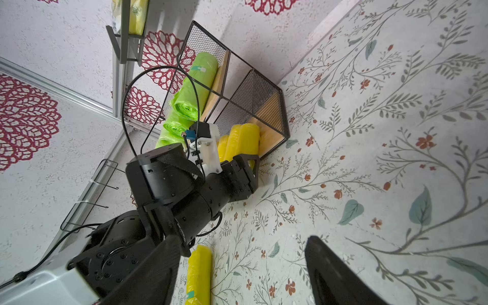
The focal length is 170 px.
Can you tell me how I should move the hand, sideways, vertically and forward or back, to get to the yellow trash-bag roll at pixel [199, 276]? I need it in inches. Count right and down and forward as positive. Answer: (-3.7, 12.1, 6.0)
